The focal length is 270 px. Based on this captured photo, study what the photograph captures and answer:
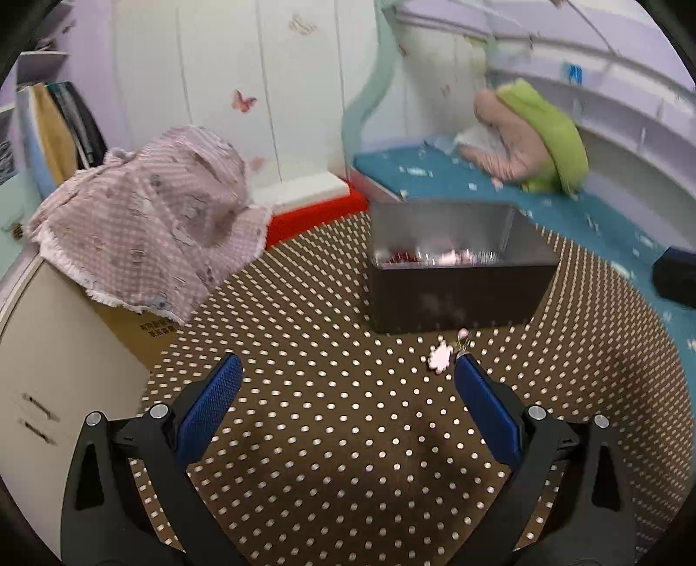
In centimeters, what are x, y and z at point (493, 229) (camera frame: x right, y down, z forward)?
(14.5, -5.1, 23.5)

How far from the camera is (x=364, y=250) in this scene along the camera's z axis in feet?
0.943

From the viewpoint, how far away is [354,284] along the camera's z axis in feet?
0.819

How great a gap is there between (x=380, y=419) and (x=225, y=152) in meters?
1.098

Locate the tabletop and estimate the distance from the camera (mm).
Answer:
(330, 435), 147 mm

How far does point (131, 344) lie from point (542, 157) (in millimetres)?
1904

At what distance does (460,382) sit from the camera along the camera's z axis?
10.5 cm

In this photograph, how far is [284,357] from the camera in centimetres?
19.6

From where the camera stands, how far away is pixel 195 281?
652 millimetres

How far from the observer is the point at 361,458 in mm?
135

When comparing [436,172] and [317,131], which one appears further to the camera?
[317,131]

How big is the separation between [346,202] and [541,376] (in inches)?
45.13

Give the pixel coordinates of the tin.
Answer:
[457,283]

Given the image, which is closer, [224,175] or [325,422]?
[325,422]

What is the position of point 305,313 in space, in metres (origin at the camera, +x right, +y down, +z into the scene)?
(-0.037, 0.028, 0.228)

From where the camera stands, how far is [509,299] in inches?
6.86

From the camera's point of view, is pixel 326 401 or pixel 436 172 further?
pixel 436 172

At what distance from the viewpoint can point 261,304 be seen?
24.2cm

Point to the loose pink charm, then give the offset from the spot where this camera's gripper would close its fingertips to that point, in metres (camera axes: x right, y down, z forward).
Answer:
(440, 360), offset (0.064, 0.021, 0.043)

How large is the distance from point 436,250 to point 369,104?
1356 mm
